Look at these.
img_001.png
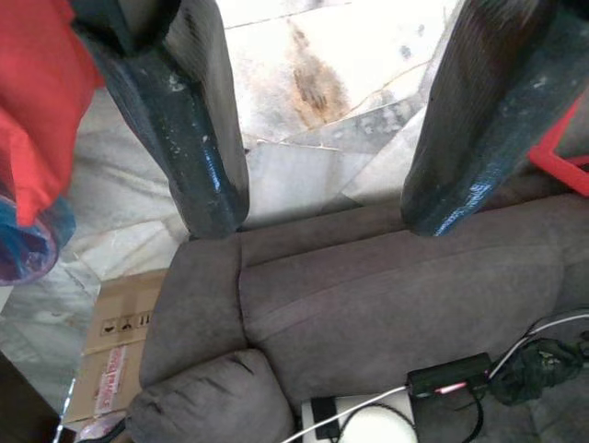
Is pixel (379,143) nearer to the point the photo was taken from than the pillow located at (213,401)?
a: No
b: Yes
a
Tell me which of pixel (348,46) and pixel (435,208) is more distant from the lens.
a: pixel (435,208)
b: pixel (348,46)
b
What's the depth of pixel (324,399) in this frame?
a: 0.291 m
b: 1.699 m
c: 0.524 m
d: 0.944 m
d
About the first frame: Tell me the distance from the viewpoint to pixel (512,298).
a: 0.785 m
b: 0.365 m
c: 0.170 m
a
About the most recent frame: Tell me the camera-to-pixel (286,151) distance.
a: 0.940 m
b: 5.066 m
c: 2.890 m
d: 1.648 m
a
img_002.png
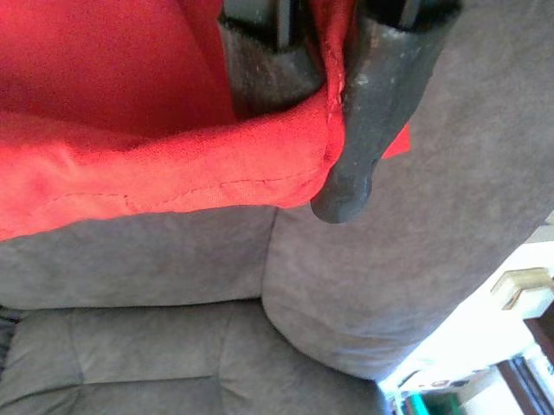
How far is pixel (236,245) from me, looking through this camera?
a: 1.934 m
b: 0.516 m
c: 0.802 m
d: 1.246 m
b
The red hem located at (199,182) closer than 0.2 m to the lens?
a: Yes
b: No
a
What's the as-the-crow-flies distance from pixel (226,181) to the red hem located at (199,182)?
0.005 m.
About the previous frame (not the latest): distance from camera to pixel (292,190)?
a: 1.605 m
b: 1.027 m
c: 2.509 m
b
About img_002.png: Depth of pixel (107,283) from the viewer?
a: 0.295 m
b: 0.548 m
b
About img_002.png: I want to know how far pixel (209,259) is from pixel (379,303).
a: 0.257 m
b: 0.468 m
a
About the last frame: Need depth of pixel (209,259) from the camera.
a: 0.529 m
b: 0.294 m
a
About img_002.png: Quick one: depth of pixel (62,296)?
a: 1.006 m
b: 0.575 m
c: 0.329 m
b
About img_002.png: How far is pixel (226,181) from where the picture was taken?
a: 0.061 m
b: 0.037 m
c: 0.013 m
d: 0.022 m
a
